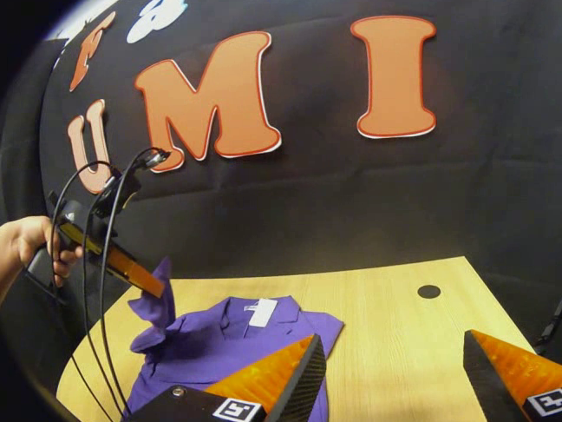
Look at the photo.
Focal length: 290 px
| camera depth of the surface at x=455, y=109 | 0.441 m |
| camera depth of the table at x=390, y=409 | 0.279 m |
| camera depth of the surface at x=532, y=243 | 0.488 m |
